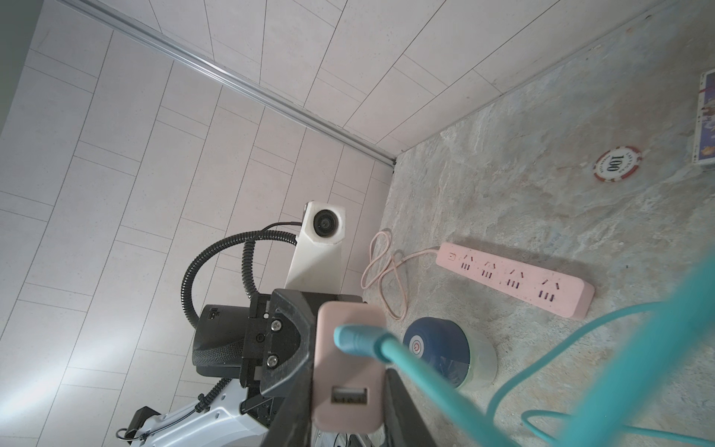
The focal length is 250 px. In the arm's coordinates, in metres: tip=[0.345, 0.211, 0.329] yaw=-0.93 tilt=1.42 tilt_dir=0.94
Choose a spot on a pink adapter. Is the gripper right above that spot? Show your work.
Pink adapter: pixel (343, 368)
Spot straight below the gripper: right of the picture
Error right in the picture ≈ 0.011 m, after correcting for the viewing angle (in raw pixels, the point is left of the landing spot)
Error up in the picture ≈ 0.000 m
Picture right, in the arm's axes = (cos(yaw), sin(yaw)) = (cos(-0.93), sin(-0.93)) = (0.598, -0.802)
Picture up, in the arm's axes = (-sin(yaw), cos(yaw)) = (0.802, 0.598)
Move = error right * picture right + error up * picture up = 0.011 * (0.598, -0.802) + 0.000 * (0.802, 0.598) = (0.007, -0.009) m
Goal = tip + move = (0.345, 0.211) + (0.007, -0.009) = (0.352, 0.202) m
Length of the move = sqrt(0.007^2 + (-0.009)^2) = 0.011 m
Lined up (within 0.02 m)? 0.011 < 0.02, so yes
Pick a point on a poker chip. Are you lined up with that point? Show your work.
Poker chip: pixel (616, 163)
Spot straight below the gripper: right of the picture
Error right in the picture ≈ 0.102 m, after correcting for the viewing angle (in raw pixels, the point is left of the landing spot)
Error up in the picture ≈ 0.237 m
Picture right, in the arm's axes = (cos(yaw), sin(yaw)) = (cos(-0.93), sin(-0.93)) = (0.598, -0.802)
Picture up, in the arm's axes = (-sin(yaw), cos(yaw)) = (0.802, 0.598)
Move = error right * picture right + error up * picture up = 0.102 * (0.598, -0.802) + 0.237 * (0.802, 0.598) = (0.251, 0.060) m
Goal = tip + move = (0.345, 0.211) + (0.251, 0.060) = (0.596, 0.271) m
Length of the move = sqrt(0.251^2 + 0.060^2) = 0.258 m
Lined up (within 0.02 m)? 0.258 >= 0.02, so no
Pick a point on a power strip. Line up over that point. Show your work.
Power strip: pixel (515, 278)
Spot straight below the gripper: right of the picture
Error right in the picture ≈ -0.051 m
Error up in the picture ≈ 0.173 m
Picture right, in the arm's axes = (cos(yaw), sin(yaw)) = (cos(-0.93), sin(-0.93)) = (0.598, -0.802)
Picture up, in the arm's axes = (-sin(yaw), cos(yaw)) = (0.802, 0.598)
Move = error right * picture right + error up * picture up = -0.051 * (0.598, -0.802) + 0.173 * (0.802, 0.598) = (0.108, 0.144) m
Goal = tip + move = (0.345, 0.211) + (0.108, 0.144) = (0.453, 0.355) m
Length of the move = sqrt(0.108^2 + 0.144^2) = 0.180 m
Lined up before moving (within 0.02 m)? 0.180 >= 0.02, so no
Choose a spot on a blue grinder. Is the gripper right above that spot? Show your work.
Blue grinder: pixel (425, 348)
Spot straight below the gripper: right of the picture
Error right in the picture ≈ -0.159 m
Error up in the picture ≈ 0.108 m
Picture right, in the arm's axes = (cos(yaw), sin(yaw)) = (cos(-0.93), sin(-0.93)) = (0.598, -0.802)
Picture up, in the arm's axes = (-sin(yaw), cos(yaw)) = (0.802, 0.598)
Move = error right * picture right + error up * picture up = -0.159 * (0.598, -0.802) + 0.108 * (0.802, 0.598) = (-0.008, 0.192) m
Goal = tip + move = (0.345, 0.211) + (-0.008, 0.192) = (0.337, 0.403) m
Length of the move = sqrt((-0.008)^2 + 0.192^2) = 0.192 m
Lined up (within 0.02 m)? 0.192 >= 0.02, so no
